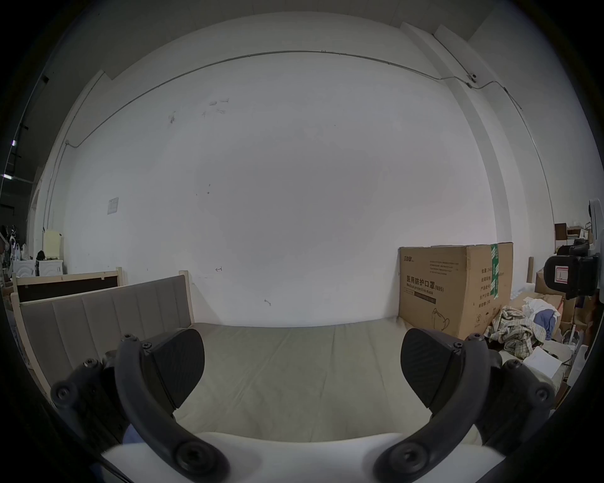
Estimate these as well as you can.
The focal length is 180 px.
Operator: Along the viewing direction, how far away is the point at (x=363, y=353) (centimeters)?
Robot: 70.7 centimeters
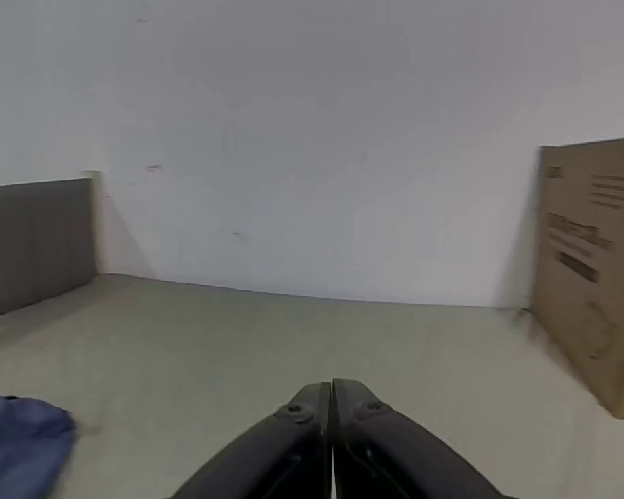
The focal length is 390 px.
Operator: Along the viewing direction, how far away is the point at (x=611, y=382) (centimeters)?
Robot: 54.4 centimeters
